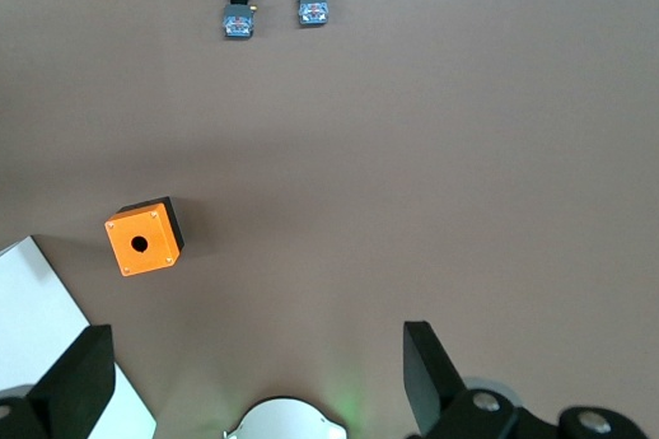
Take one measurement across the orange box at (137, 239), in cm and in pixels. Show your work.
Physical size ≈ 8.7 cm
Endpoints: (112, 247), (178, 228)
Size in the image = √((178 − 112)² + (247 − 228)²) = 69 px
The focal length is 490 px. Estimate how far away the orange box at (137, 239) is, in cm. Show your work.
Depth = focal length × physical size / size in the image = 490 × 8.7 / 69 = 61.8 cm
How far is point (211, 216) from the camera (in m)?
0.694
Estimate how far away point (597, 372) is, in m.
0.736
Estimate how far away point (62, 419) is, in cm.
11.7
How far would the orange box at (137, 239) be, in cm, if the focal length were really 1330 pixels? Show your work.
Depth = focal length × physical size / size in the image = 1330 × 8.7 / 69 = 167.7 cm
